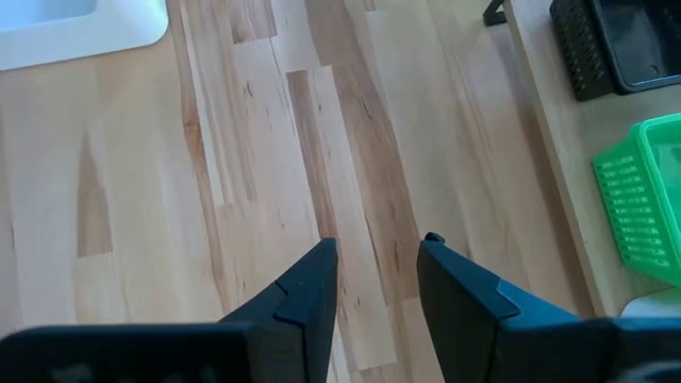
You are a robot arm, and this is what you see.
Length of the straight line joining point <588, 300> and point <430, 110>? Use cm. 22.7
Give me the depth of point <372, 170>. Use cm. 32.1
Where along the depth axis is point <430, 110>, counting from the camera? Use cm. 33.1
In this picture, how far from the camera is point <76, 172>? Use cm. 31.0
